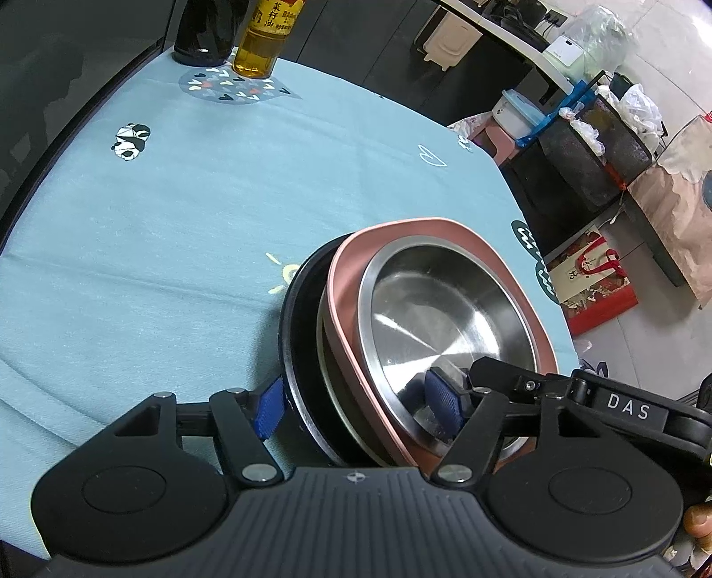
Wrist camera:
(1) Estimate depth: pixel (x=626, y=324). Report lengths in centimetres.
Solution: 83.6 cm
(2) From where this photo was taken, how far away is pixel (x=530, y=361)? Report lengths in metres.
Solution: 0.175 m
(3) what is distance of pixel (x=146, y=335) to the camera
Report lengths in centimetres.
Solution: 15.6 cm
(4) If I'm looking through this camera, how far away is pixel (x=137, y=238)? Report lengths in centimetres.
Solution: 17.9 cm
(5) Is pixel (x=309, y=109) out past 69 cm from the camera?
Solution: nope
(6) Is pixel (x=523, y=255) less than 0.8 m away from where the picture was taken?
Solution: yep
